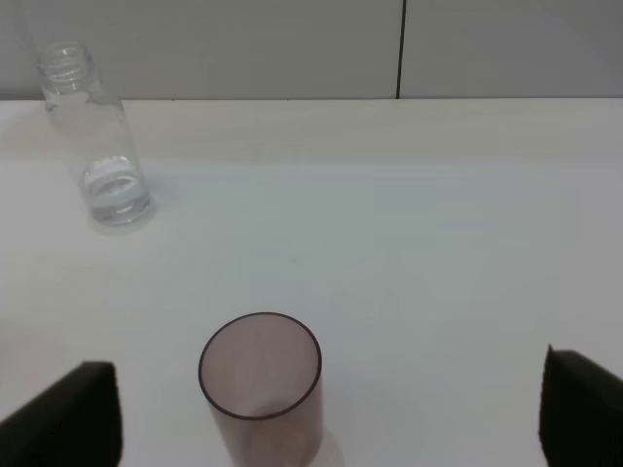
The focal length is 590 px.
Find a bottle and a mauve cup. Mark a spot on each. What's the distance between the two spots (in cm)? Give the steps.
Bottle: at (92, 136), depth ≈ 49.9 cm
Mauve cup: at (261, 390), depth ≈ 40.0 cm
Gap in the image plane ≈ 23.9 cm
Depth gap = 49.9 - 40.0 = 9.9 cm
Distance = sqrt(gap in the image plane^2 + depth gap^2) = sqrt(23.9^2 + 9.9^2) = 25.9 cm
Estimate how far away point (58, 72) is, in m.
0.462
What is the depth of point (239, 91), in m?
0.729
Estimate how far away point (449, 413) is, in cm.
41.0
